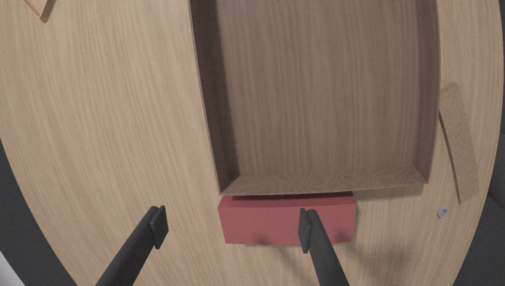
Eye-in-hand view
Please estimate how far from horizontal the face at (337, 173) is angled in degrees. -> 89
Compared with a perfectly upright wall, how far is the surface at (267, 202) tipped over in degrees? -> 0
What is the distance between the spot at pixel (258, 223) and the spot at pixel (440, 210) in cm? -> 20.3
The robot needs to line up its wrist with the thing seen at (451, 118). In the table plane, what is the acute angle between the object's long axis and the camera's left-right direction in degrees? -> 57
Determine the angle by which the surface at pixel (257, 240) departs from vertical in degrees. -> 90
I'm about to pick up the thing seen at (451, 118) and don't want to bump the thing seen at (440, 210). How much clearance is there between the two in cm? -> 1.6
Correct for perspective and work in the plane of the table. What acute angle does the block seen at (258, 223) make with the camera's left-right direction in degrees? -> 7
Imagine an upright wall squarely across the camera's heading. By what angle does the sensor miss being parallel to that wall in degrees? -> 67
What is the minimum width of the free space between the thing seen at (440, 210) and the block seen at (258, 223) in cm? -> 11.0
